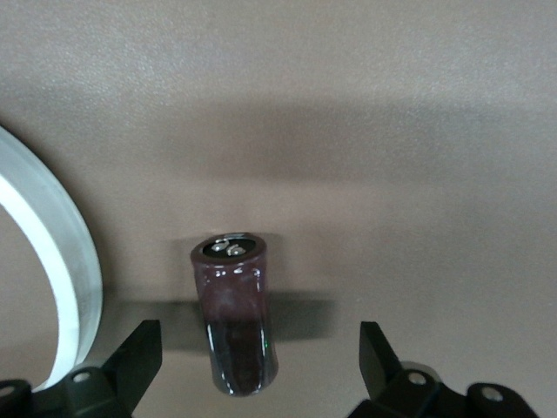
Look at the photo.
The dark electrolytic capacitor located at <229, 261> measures 2.5 centimeters across.
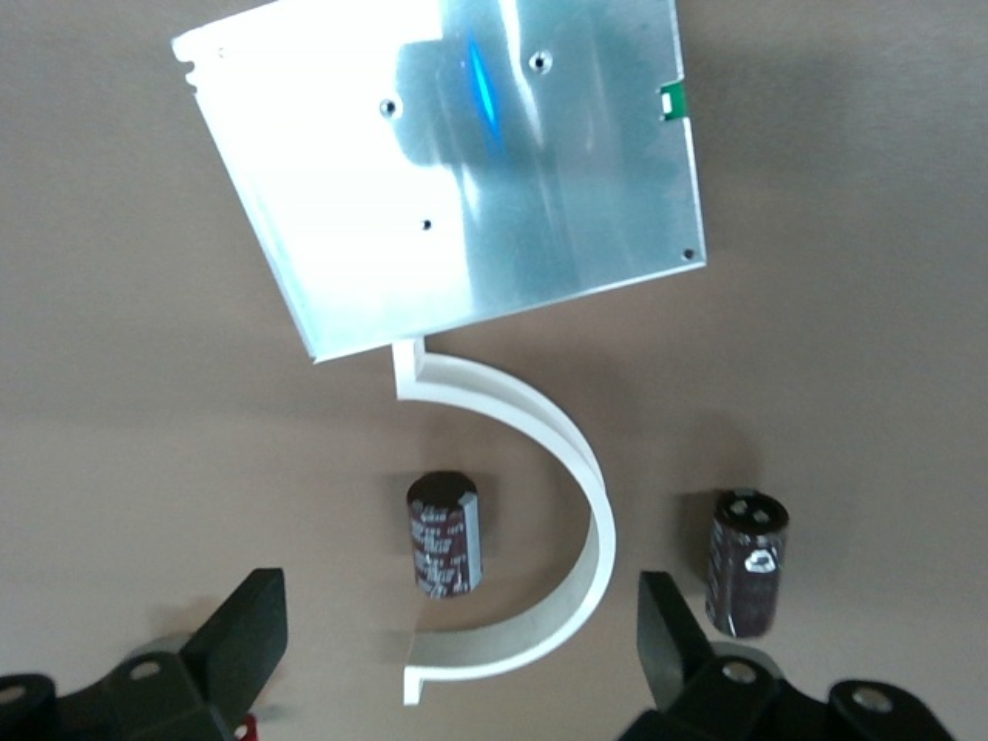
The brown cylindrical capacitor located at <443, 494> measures 2.7 centimeters across.
